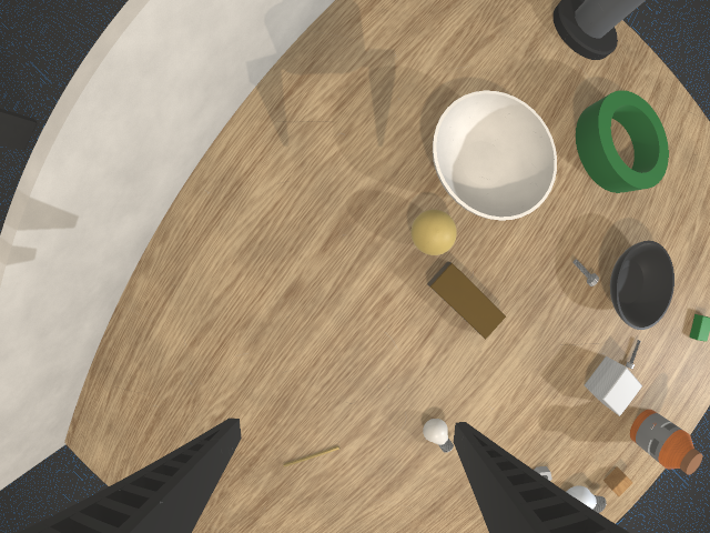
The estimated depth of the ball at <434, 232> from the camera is 302 mm.
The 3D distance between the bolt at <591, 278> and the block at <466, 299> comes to 154 mm.
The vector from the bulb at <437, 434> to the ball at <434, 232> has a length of 206 mm.
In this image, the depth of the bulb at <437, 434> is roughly 333 mm.
